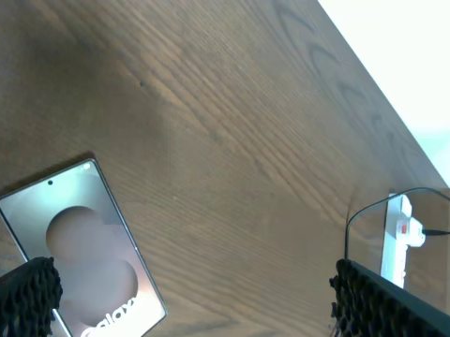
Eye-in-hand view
Query: How much lateral travel brings the tool tip in line with the phone at <60, 213>?
[A] right by 4.3 inches
[B] left by 4.3 inches
Result: [B] left by 4.3 inches
Query: How far ahead of your fingertips is the phone at <60, 213>, counting only the way the gripper faces?
[A] 1.3 inches
[B] 4.9 inches
[C] 2.6 inches
Result: [B] 4.9 inches
